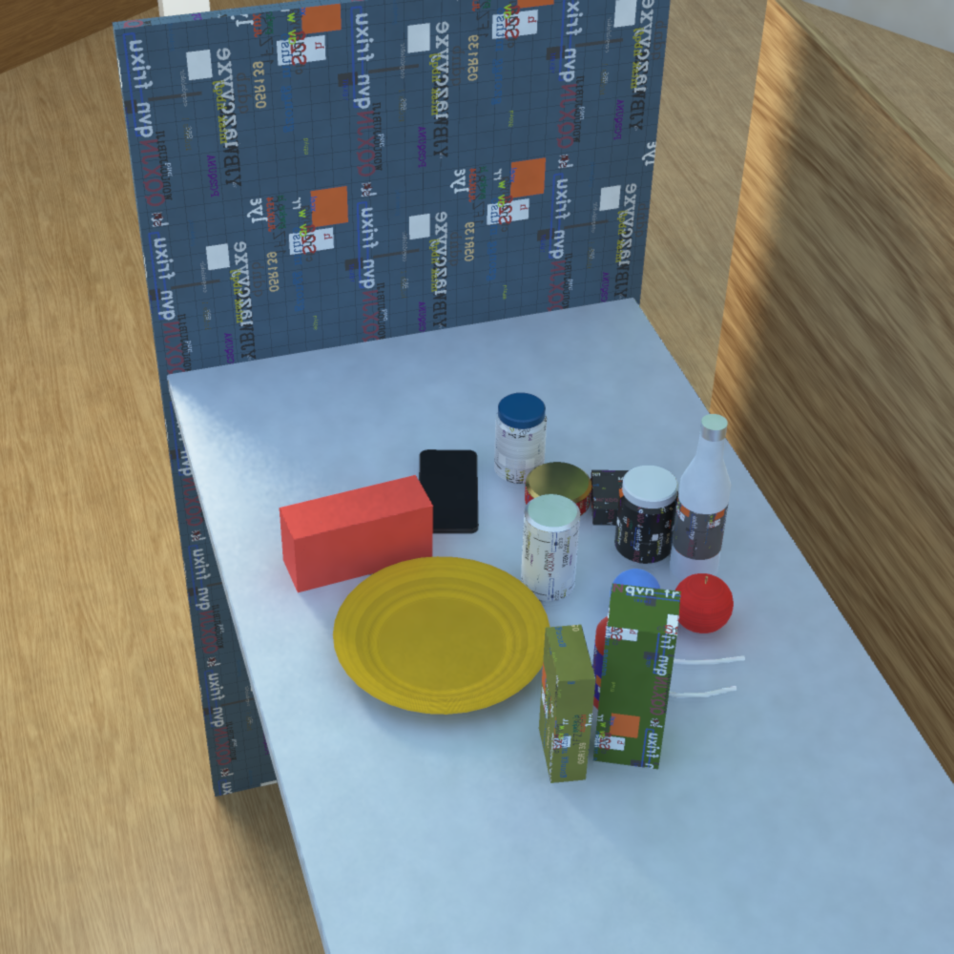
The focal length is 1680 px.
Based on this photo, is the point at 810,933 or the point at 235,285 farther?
the point at 235,285

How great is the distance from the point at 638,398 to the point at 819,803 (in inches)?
28.24

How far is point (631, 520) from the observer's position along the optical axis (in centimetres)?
204.3

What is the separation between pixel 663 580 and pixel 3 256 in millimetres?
2694

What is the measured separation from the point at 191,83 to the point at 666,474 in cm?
76.3

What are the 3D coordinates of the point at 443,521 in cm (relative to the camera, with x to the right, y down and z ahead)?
(-4.3, 5.6, 212.8)

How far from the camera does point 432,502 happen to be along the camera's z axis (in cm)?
215.5

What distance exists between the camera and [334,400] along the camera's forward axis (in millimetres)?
2323

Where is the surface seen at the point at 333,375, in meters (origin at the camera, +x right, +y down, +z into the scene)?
(-0.202, -0.143, 2.366)

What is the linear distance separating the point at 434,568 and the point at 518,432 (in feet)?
0.710

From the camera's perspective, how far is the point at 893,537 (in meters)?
2.218

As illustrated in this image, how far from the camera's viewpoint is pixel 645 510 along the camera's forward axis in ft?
6.650

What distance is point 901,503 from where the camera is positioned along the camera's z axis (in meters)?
2.180

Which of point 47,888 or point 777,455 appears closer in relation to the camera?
point 777,455

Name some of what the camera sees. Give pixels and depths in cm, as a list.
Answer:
- bottle [702,505]: 197.9 cm
- phone [451,488]: 217.5 cm

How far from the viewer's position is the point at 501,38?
2.180m

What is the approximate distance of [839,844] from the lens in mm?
1770

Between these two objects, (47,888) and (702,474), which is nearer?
(702,474)
